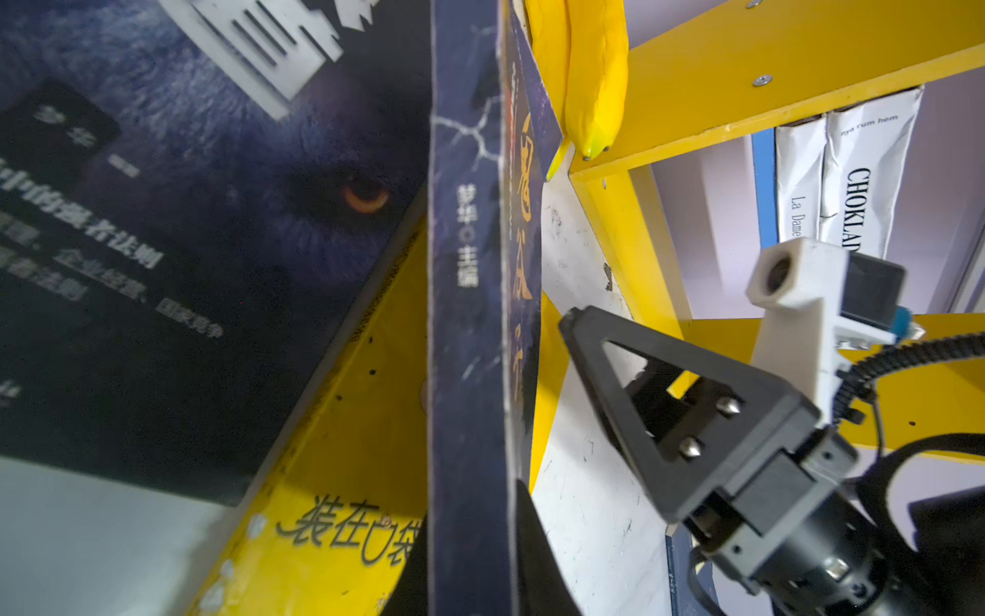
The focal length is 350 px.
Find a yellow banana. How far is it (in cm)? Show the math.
Pixel: (600, 39)
Endpoints: (567, 78), (627, 80)
Size in the image = sqrt((627 - 567)^2 + (80 - 78)^2) = 60 px
Real size: about 3.8 cm
Depth = focal length * real size / size in the image = 350 * 3.8 / 60 = 22.2 cm
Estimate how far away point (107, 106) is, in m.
0.08
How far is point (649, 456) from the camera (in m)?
0.14
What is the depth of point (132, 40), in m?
0.09
